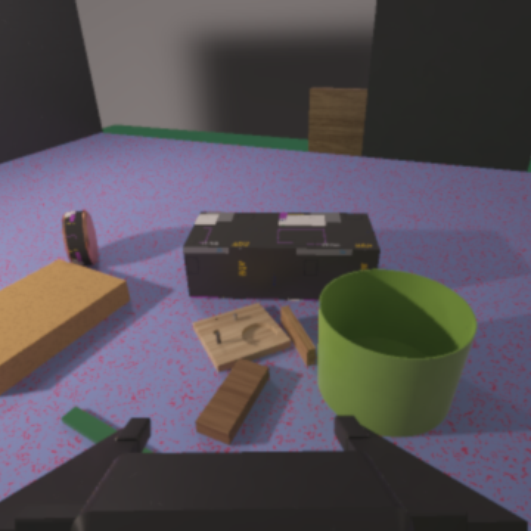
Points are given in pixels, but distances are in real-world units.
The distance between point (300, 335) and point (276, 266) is 0.107 meters.
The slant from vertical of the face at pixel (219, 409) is 90°.
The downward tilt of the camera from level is 30°.
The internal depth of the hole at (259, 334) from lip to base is 0.007 meters.
